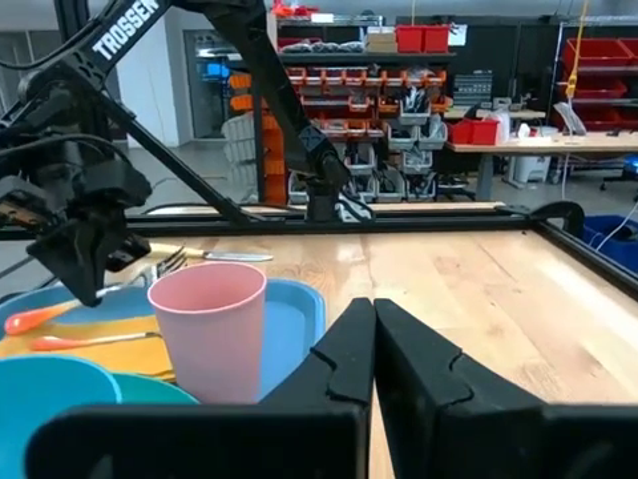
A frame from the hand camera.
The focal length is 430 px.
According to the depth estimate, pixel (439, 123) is one hundred ninety-seven centimetres from the camera.
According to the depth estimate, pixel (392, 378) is eight centimetres from the camera.
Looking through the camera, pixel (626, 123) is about three hundred thirty-two centimetres away.
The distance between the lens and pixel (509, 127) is two hundred eleven centimetres.
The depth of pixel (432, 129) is one hundred ninety-eight centimetres.
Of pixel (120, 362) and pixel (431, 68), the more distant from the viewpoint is pixel (431, 68).
